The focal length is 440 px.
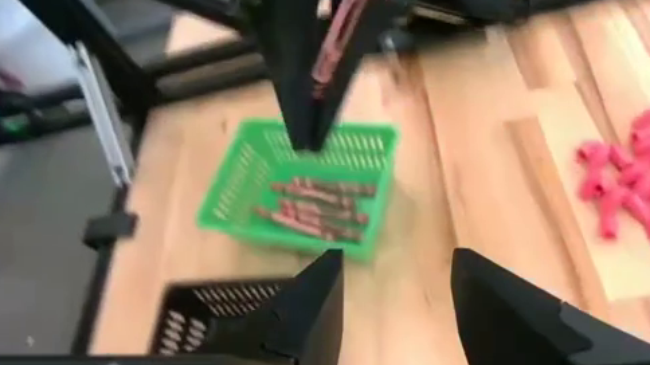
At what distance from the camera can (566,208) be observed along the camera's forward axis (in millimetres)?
330

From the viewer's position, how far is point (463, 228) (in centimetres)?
34.8

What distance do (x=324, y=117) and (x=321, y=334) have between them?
143 millimetres

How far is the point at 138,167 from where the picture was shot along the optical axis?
0.514m

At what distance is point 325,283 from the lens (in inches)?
3.23

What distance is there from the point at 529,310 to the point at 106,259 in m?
0.461

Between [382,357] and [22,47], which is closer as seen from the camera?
[382,357]

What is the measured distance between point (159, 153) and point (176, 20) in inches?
9.86

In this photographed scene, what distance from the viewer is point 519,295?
0.075 meters

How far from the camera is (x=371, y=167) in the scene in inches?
15.65

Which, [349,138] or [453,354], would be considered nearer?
[453,354]

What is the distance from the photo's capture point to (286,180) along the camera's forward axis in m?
0.432

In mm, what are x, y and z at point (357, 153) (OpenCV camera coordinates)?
(30, -26, 392)

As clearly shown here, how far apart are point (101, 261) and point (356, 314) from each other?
0.273m

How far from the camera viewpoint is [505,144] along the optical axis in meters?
0.378

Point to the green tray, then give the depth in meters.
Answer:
(239, 187), 0.406 meters

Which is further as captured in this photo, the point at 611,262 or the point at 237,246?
the point at 237,246

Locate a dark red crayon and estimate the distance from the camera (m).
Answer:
[340, 15], 0.189 m

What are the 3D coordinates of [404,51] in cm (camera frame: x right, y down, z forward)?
(9.0, -14.6, 48.2)
